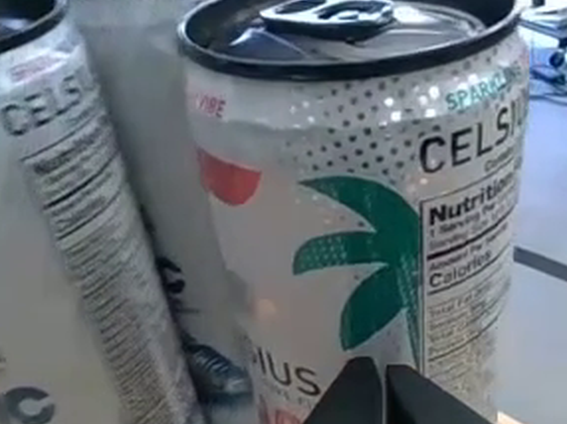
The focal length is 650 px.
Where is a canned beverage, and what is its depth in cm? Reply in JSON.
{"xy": [355, 70], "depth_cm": 9.4}
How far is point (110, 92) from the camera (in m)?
0.136
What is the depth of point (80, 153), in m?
0.123
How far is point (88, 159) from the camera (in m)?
0.126
